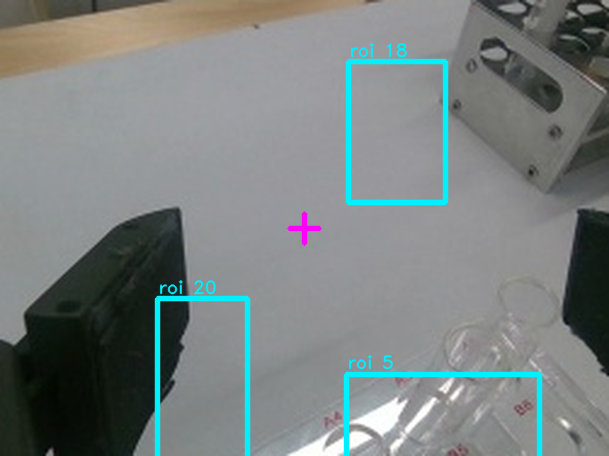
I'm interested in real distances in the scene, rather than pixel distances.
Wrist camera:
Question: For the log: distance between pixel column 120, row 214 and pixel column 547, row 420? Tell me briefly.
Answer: Just about 21.7 centimetres.

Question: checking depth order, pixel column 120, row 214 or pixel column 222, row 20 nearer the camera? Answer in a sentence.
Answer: Pixel column 120, row 214 is nearer.

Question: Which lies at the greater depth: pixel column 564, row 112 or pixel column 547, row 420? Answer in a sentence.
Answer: Pixel column 564, row 112 is deeper.

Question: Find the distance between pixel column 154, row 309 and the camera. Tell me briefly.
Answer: About 8.4 centimetres.

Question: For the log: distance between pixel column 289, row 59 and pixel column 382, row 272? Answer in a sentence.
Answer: I get 19.7 centimetres.

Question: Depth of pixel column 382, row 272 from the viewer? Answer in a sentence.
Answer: I'd estimate 26.2 centimetres.

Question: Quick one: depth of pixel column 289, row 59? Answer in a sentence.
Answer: Its depth is about 38.6 centimetres.

